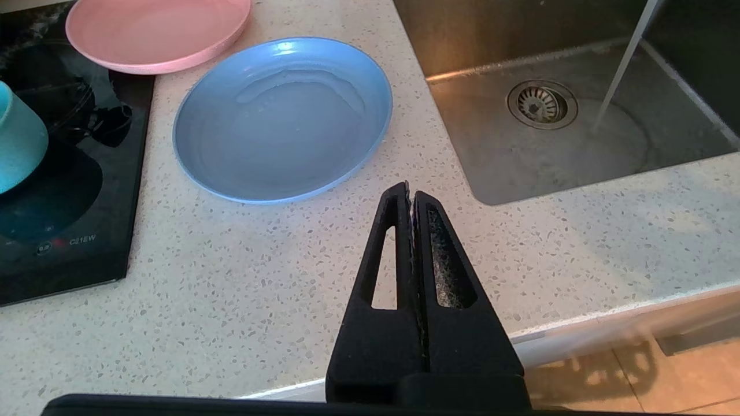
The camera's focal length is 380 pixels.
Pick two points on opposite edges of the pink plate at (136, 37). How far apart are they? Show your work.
Actual size ~ 17.8 cm
Endpoints: (67, 37), (237, 37)
Size in the image = 237 - 67 = 170 px
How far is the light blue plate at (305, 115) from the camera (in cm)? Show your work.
Actual size ~ 19.9 cm
Endpoints: (174, 145), (391, 96)
Size in the image = sqrt((391 - 174)**2 + (145 - 96)**2) = 222 px
Distance = focal length * actual size / size in the image = 380 * 19.9 / 222 = 34.1 cm
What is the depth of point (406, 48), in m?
0.423
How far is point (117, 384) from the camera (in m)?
0.259
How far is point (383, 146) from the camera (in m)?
0.350
